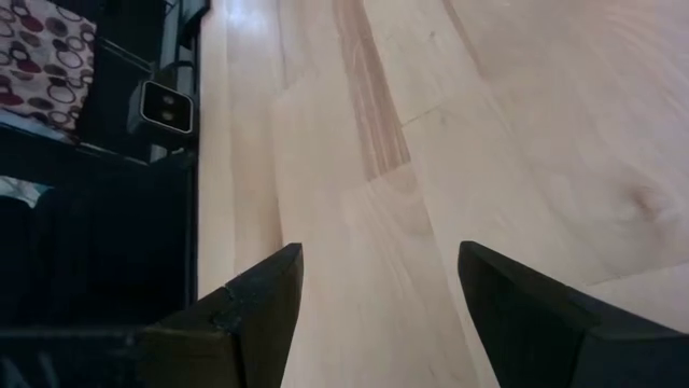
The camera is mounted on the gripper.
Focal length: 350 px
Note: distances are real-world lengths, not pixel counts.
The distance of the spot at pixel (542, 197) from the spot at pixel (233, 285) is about 11.8 centimetres.
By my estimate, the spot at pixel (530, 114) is 14.5 centimetres from the camera.
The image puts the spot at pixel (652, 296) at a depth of 10.8 centimetres.
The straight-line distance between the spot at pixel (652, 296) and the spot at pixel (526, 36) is 11.4 centimetres.
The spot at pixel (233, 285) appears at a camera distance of 7.5 centimetres.
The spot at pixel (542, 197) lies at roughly 13.4 centimetres from the camera.
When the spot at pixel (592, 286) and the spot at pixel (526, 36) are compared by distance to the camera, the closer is the spot at pixel (592, 286).
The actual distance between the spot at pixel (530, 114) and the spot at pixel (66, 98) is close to 272.7 centimetres.
